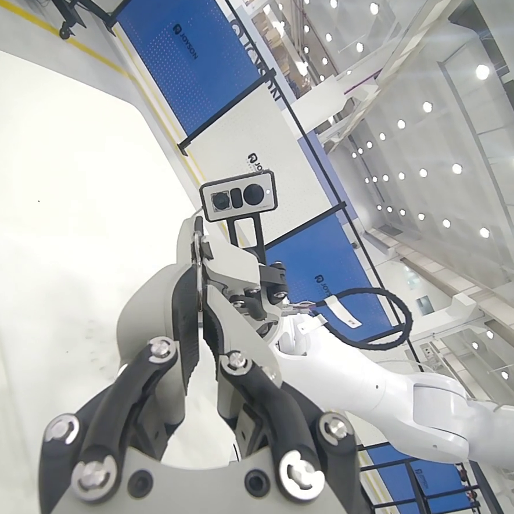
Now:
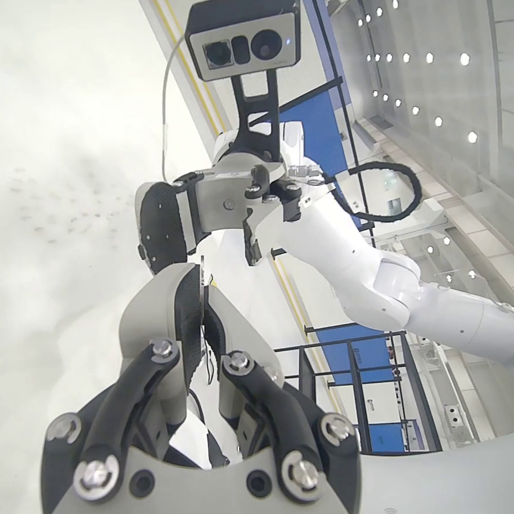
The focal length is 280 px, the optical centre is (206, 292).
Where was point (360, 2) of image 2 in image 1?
[352, 140]
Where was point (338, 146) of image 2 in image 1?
[351, 254]
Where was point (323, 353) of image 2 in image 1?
[381, 478]
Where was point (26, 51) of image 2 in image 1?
[100, 231]
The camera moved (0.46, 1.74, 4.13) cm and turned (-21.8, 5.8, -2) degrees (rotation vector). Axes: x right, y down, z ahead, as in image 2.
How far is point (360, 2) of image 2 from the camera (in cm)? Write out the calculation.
Same point in image 1: (352, 140)
Lens distortion: too large to triangulate
Depth ≈ 582.2 cm
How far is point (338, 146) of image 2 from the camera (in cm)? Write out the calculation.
Same point in image 1: (351, 254)
Lens distortion: small
With the camera's turn undone = (351, 254) rotated by (21.8, -5.8, 2) degrees = (336, 144)
Disparity in x = 336 - 338 = -2 px, too small to triangulate
Depth ≈ 258.2 cm
